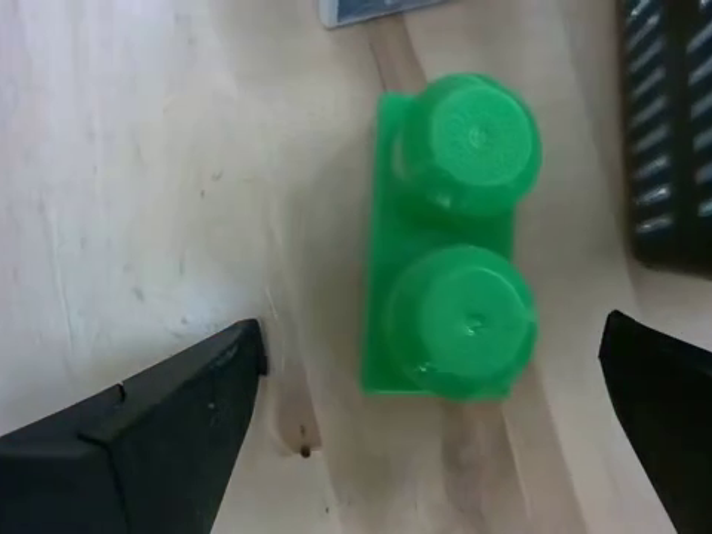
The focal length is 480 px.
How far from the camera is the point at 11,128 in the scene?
117 millimetres

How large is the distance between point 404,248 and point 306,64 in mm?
60

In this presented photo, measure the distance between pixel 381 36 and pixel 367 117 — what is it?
0.022 meters

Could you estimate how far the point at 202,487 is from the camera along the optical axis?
0.083 m

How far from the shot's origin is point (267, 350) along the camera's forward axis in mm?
120

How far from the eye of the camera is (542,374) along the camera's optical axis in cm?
12.7

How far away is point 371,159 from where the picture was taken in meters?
0.124

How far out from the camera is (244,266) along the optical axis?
120 mm

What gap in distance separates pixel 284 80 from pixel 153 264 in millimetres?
55

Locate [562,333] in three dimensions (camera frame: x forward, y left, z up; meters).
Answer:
(0.128, -0.057, -0.018)

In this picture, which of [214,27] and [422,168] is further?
[214,27]

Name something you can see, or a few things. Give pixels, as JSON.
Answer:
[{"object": "small green brick", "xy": [453, 236]}]

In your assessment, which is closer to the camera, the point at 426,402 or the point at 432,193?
the point at 432,193

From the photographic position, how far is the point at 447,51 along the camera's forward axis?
12.7 cm

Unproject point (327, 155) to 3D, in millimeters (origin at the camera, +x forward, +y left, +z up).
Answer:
(123, 7, 28)

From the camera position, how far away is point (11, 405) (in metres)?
0.114

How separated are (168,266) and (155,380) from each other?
0.151 feet
